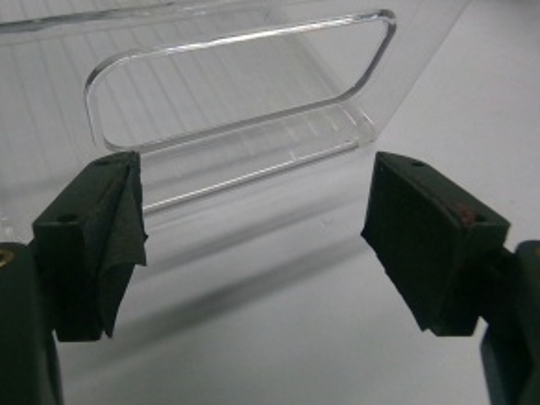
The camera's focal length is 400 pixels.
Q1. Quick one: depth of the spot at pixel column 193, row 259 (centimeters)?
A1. 13.3 cm

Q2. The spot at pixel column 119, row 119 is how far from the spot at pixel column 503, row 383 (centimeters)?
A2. 14.5 cm

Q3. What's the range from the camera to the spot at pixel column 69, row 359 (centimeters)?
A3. 10.8 cm

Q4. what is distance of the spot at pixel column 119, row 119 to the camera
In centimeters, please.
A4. 15.4 cm

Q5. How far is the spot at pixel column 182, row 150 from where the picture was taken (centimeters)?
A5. 15.4 cm

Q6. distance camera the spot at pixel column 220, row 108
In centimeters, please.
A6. 17.1 cm

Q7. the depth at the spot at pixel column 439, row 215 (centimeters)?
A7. 8.1 cm

